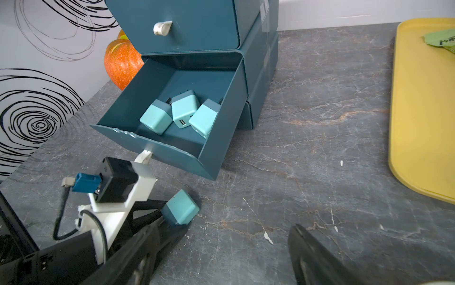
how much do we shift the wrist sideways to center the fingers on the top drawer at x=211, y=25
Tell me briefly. Roughly 15 millimeters left.
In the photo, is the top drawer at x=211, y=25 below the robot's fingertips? No.
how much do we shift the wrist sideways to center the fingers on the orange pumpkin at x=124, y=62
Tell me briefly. Roughly 241 millimeters left.
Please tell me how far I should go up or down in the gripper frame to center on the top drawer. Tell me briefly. Move 118 millimeters up.
